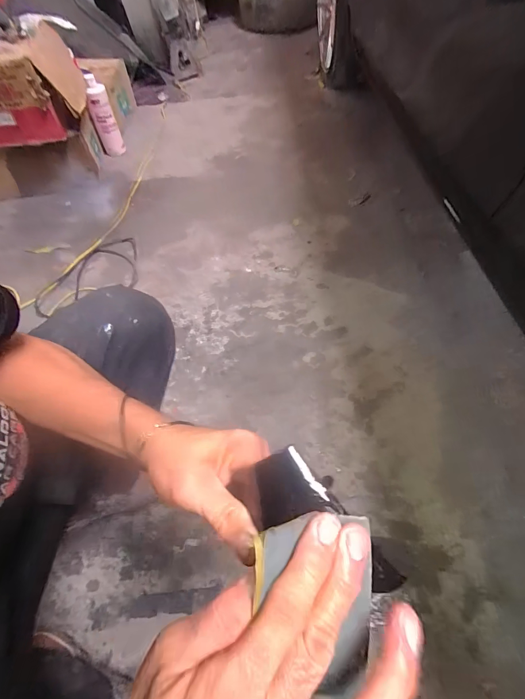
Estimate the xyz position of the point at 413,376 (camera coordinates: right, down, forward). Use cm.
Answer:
(36.3, 6.4, 80.6)

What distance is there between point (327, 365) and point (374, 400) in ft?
0.449

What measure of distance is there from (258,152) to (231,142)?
0.115 metres

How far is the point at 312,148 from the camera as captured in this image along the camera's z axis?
1093 mm

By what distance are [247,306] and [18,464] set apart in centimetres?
70.1

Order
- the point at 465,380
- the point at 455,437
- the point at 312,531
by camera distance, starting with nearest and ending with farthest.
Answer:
the point at 312,531, the point at 455,437, the point at 465,380

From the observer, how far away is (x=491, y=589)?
595 mm

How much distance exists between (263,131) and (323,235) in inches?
20.04

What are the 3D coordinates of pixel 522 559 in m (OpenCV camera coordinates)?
(0.467, 0.379, 0.603)

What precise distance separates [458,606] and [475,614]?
0.091ft

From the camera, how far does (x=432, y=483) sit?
0.689m

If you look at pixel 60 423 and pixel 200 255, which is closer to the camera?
pixel 60 423

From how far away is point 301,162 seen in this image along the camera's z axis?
1117mm

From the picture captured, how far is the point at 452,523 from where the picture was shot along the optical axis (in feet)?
2.129

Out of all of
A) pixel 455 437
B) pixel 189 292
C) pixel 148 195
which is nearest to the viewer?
pixel 455 437

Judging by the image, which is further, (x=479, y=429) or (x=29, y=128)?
(x=29, y=128)

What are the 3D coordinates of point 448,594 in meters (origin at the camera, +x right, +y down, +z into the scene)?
(0.329, 0.435, 0.594)

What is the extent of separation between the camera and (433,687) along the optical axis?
0.534 meters

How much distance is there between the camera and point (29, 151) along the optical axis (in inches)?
45.72

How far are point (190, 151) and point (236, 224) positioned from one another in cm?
54.4

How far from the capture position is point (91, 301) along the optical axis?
0.391 meters

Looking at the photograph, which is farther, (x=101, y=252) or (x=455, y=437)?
(x=101, y=252)

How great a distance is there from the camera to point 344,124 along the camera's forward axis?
3.613 ft
